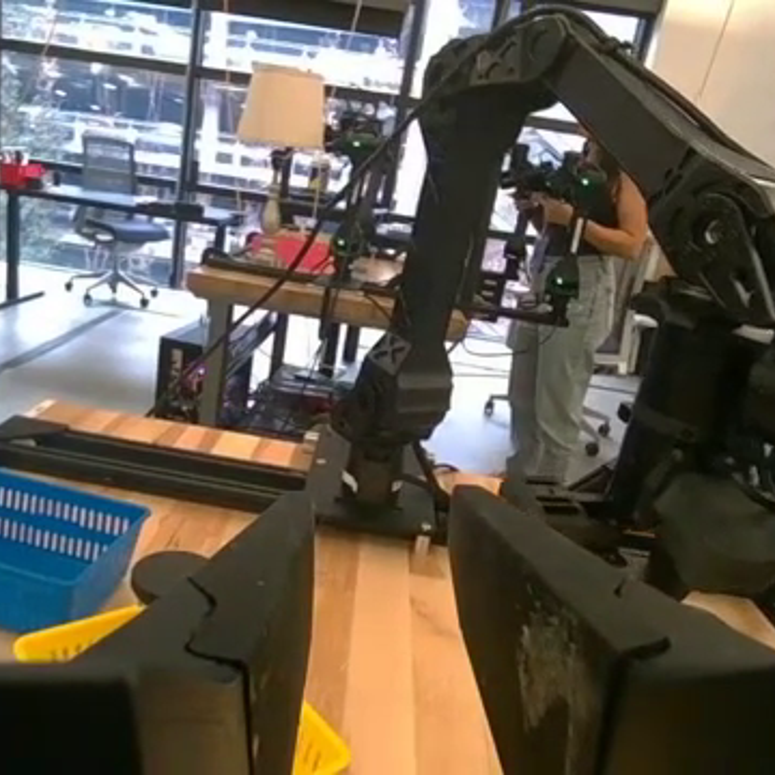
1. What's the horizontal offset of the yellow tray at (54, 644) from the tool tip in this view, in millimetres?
left by 157
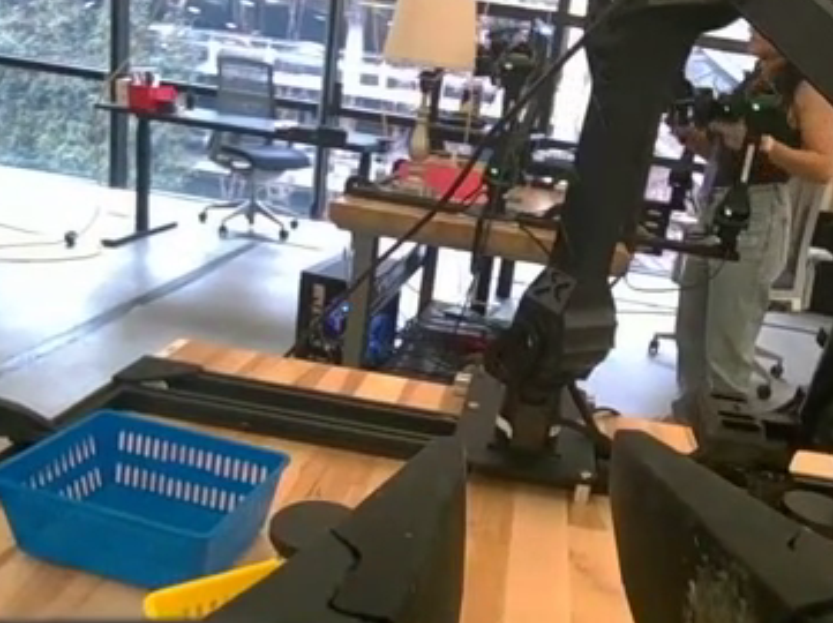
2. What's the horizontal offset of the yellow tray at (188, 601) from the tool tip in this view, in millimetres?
left by 157
